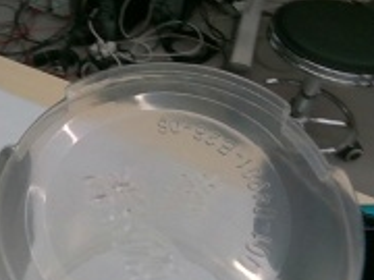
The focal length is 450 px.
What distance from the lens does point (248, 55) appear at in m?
1.711

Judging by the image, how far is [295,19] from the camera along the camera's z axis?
117.3cm

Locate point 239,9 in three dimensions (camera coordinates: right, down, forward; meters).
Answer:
(0.217, -0.567, 2.072)

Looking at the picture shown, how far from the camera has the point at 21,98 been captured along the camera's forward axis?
500 millimetres

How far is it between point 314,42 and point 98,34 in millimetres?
906

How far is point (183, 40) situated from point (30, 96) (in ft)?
4.469

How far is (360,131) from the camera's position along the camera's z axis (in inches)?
63.64

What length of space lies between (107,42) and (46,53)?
23.6 centimetres

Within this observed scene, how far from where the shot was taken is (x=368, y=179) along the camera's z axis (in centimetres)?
147.1

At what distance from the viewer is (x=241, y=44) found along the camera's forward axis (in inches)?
68.80

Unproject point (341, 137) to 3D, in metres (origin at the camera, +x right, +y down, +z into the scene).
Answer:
(0.456, -0.004, 1.485)

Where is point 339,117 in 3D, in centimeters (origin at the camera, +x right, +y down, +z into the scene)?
(45.6, -6.8, 150.7)

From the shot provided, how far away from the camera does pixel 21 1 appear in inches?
74.24

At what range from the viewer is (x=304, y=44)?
3.617 ft

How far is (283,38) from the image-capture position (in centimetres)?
113.3

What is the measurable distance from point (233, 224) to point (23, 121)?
43.1 centimetres
